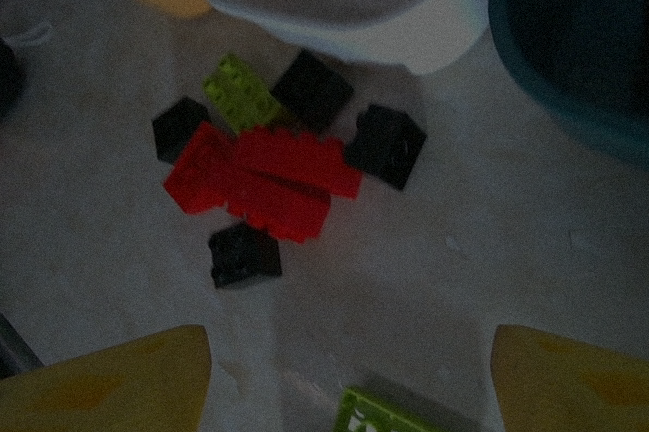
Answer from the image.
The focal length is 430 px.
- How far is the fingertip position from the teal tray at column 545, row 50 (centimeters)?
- 15.1 centimetres
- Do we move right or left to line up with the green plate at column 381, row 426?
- right
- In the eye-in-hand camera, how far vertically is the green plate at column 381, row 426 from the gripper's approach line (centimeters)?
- 9.7 centimetres down
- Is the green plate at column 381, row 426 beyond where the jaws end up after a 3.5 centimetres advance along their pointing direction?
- yes
